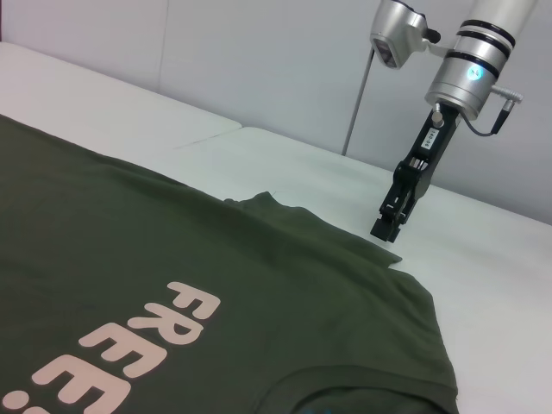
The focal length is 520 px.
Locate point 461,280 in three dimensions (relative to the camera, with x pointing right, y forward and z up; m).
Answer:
(0.196, 0.542, -0.072)

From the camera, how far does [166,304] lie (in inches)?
15.62

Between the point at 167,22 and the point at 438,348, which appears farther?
the point at 167,22

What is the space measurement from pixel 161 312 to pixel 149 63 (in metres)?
0.684

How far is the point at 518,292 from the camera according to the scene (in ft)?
1.785

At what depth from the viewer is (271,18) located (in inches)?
33.26

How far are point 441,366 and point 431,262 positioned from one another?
0.187 meters

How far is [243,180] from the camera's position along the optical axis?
2.197 ft

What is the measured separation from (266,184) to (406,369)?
34.5 centimetres

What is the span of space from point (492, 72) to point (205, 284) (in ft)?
1.065

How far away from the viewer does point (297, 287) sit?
0.455m

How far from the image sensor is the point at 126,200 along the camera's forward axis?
541 millimetres

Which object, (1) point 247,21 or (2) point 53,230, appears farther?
(1) point 247,21

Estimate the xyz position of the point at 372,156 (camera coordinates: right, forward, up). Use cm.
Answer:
(16.4, 84.7, 8.6)

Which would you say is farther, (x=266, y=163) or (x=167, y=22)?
(x=167, y=22)

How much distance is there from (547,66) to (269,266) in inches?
20.03

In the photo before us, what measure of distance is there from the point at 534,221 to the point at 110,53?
77.7 centimetres

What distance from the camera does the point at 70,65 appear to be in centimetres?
101.7

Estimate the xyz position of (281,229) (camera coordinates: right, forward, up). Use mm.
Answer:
(12, 524, -20)

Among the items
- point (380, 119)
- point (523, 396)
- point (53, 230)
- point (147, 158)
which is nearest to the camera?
point (523, 396)

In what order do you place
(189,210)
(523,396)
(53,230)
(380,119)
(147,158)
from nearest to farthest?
1. (523,396)
2. (53,230)
3. (189,210)
4. (147,158)
5. (380,119)

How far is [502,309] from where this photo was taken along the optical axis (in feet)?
1.659

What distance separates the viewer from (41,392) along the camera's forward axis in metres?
0.300
